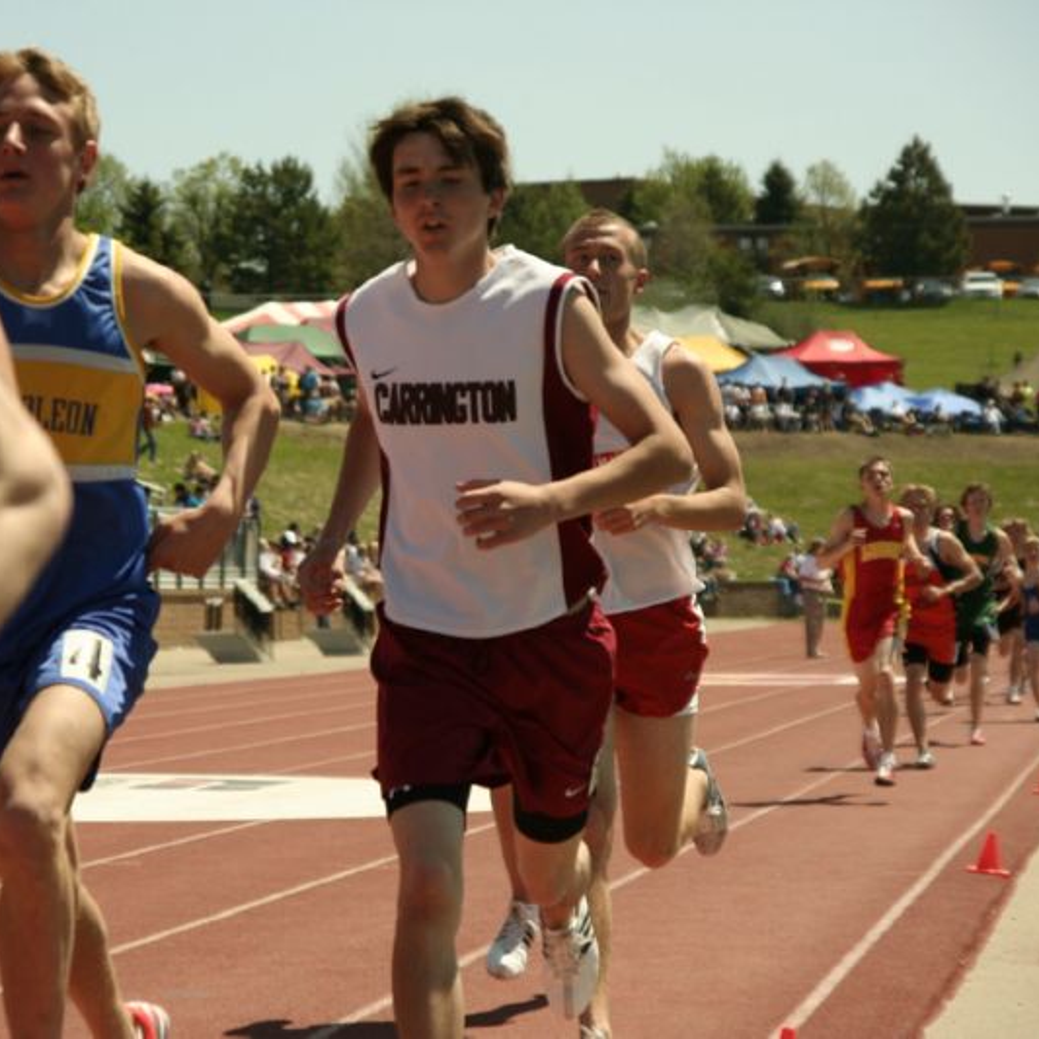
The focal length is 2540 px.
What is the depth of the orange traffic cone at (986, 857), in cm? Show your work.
Endpoints: (991, 831), (991, 876)
Actual size ~ 21.6 cm
Size in the image = 876 - 831 = 45 px
Depth = focal length * actual size / size in the image = 2540 * 21.6 / 45 = 1219.2 cm
